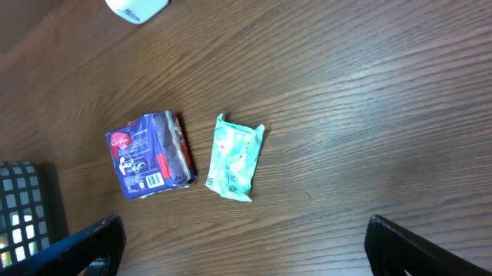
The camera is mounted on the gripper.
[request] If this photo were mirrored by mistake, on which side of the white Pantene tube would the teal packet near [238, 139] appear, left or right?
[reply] Left
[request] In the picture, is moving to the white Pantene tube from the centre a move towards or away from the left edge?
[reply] Towards
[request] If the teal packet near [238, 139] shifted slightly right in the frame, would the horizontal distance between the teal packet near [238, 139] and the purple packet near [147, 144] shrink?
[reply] No
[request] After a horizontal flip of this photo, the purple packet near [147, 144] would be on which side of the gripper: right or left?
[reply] Right
